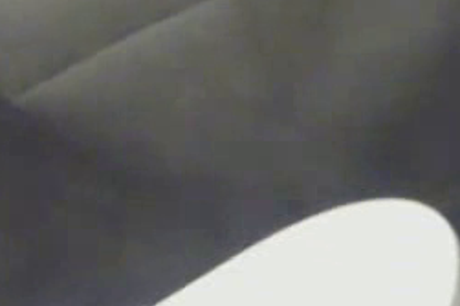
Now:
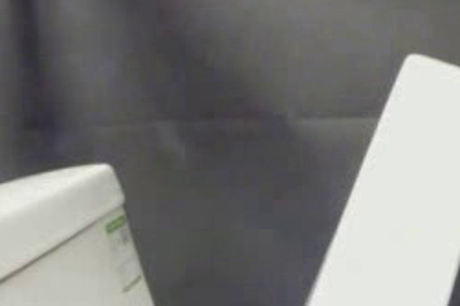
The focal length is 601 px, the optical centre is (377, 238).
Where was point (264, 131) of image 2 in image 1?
[3, 120]
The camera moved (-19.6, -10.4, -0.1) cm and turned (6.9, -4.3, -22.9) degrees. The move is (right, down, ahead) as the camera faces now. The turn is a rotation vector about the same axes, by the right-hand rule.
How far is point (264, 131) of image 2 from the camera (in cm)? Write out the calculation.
In image 1: (3, 120)
Lens distortion: too large to triangulate
Depth ~ 68.3 cm
